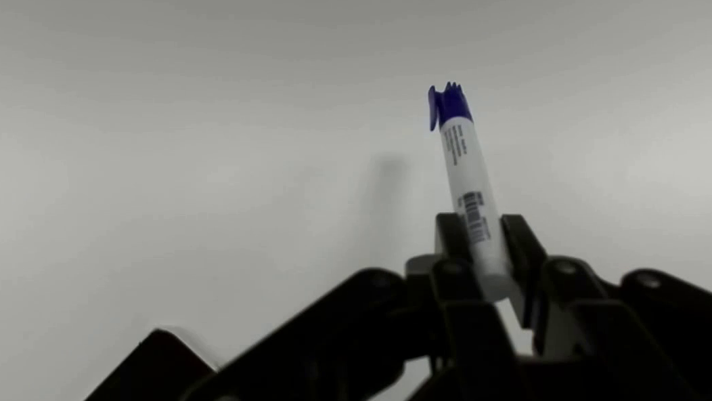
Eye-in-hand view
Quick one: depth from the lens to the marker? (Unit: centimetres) about 17 cm
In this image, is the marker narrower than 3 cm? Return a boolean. true
